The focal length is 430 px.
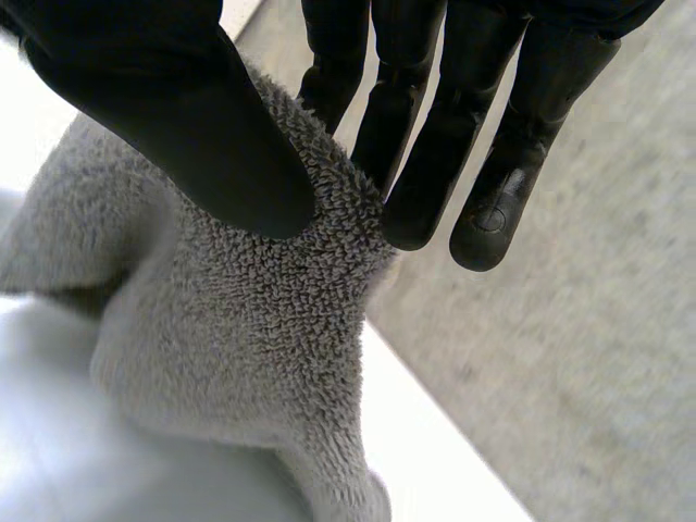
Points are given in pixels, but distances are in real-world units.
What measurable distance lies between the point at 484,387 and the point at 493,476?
0.13 meters

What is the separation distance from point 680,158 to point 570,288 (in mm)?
216

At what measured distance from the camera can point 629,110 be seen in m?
0.58

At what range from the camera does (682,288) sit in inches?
21.71

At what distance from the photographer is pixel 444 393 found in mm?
690

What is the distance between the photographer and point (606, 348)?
1.936ft

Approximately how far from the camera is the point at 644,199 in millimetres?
570

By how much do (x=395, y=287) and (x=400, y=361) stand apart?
0.12 m

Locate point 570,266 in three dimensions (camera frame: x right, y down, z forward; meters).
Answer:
(0.324, 0.014, 0.610)

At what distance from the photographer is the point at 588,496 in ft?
1.97

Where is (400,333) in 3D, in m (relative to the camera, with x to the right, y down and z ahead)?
(0.095, 0.128, 0.725)

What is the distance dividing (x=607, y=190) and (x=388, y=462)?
1.529 feet

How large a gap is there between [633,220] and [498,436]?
369 millimetres

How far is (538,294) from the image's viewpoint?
0.63m

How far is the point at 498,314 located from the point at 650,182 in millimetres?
271

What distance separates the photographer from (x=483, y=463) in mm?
649

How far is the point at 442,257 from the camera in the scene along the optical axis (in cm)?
69.4

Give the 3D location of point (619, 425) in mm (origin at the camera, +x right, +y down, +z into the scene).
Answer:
(378, 231, 583)
